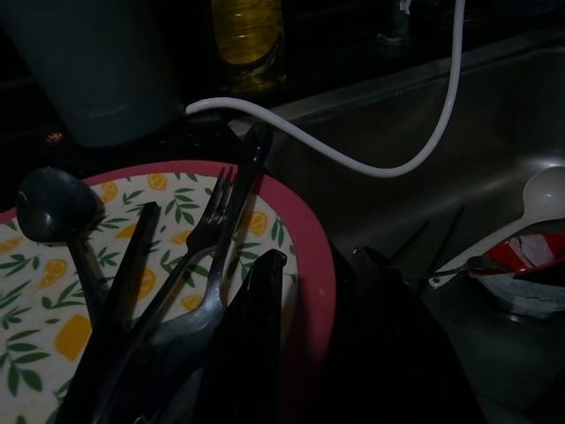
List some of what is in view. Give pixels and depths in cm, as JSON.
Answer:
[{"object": "dark spoon", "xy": [54, 207], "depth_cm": 19.0}, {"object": "fork", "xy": [207, 238], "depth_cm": 16.9}]

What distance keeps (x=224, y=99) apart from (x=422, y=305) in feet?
1.005

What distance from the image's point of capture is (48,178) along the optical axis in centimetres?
20.4

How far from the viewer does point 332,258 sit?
12.6 cm

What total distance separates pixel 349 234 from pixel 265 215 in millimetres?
331

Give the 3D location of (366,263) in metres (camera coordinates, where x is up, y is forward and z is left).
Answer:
(-0.015, 0.102, -0.024)

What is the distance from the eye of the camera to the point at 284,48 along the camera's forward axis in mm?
385

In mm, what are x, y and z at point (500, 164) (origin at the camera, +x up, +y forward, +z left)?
(73, 536, -332)

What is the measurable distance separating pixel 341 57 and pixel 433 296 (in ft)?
1.011

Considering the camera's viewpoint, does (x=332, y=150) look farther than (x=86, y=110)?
Yes

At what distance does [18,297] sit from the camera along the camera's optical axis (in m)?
0.167

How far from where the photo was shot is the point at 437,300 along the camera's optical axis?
40.6cm

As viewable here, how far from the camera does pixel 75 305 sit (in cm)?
15.8

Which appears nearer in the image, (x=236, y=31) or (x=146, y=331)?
(x=146, y=331)

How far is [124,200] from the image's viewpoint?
215mm

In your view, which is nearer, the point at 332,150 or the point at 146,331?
the point at 146,331

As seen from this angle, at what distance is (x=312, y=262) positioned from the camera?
0.128 meters

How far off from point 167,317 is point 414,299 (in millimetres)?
100
